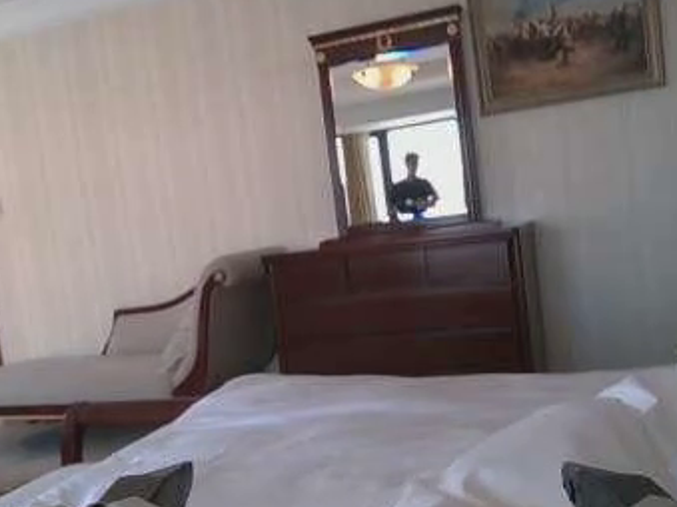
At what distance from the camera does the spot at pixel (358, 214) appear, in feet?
Roughly 12.6 ft.
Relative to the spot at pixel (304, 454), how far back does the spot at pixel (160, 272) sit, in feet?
My estimate is 9.8 ft.
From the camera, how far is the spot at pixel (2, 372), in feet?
Looks like 13.5 ft.
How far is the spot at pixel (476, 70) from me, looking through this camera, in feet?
Around 11.8 ft.
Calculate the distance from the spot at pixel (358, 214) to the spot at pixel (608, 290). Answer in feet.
The distance is about 4.0 ft.
